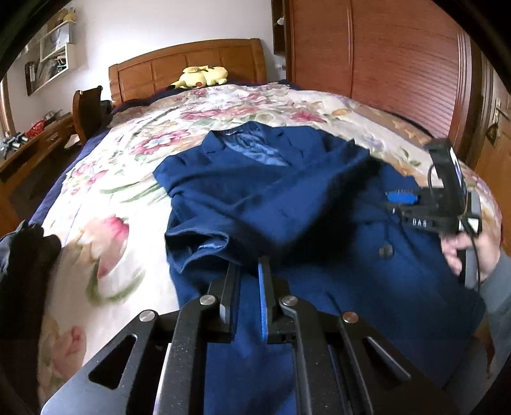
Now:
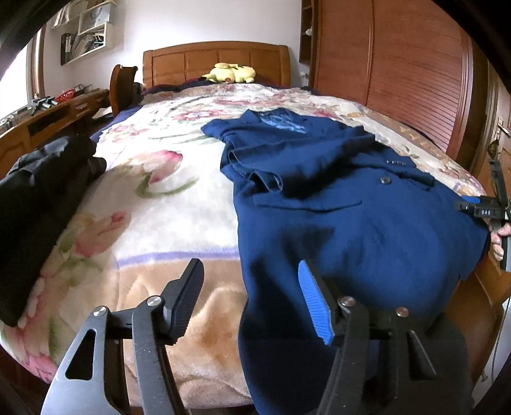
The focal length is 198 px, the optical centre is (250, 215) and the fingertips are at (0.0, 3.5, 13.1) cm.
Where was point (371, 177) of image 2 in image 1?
[366, 248]
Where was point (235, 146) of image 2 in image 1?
[181, 220]
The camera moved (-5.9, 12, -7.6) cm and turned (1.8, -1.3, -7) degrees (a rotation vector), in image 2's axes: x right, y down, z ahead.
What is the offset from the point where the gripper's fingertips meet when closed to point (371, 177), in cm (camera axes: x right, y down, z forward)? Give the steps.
Match in image 1: (366, 248)
Lens distortion: too large to triangulate
Depth by eye ≈ 26.5 cm
Right of the camera ≈ 19.0 cm
Down from the camera ≈ -5.9 cm
Offset = (right, down, depth) - fingertips = (19.0, -5.9, 26.5) - (0.0, 3.5, 13.1) = (19.0, -9.4, 13.4) cm
Between the fingers? no
